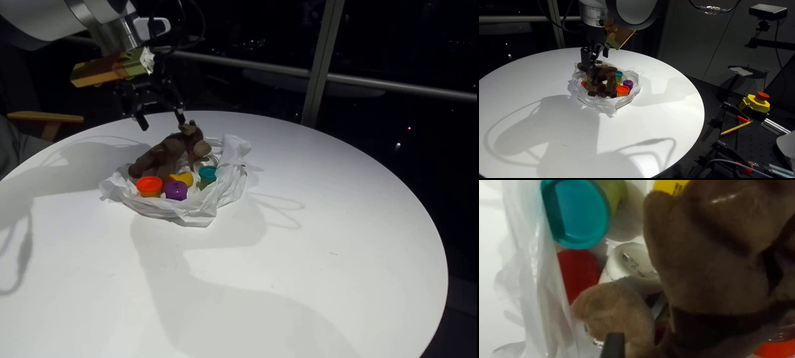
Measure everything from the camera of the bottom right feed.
Input: Farther one, the brown deer toy near (708, 254) or the teal-lidded container near (577, 209)?
Output: teal-lidded container
Input: Which of these two is further from the camera: the surface at (542, 251), the surface at (730, 285)?
Output: surface at (542, 251)
Input: For this image, determine the depth of the surface at (713, 334). Answer in centimeters. Leave out the unit.
Output: 17.5
Input: What's the depth to the surface at (562, 213), in centimeters? Leave out the unit.
Output: 26.3
Input: Any idea how far the brown deer toy near (708, 254) is from the teal-lidded container near (577, 209), in centimeters? Leave out the unit.
Output: 12.4
Input: What distance is the surface at (757, 277) from the camera at, in centimeters? Leave out the unit.
Output: 16.7
Input: Checking: how far is the surface at (530, 227) from the surface at (491, 313), in centimeters? Leave out the unit.
Output: 18.5
Input: Quick sanity check: the surface at (491, 313) more than 88 centimeters out from the camera?
Output: No
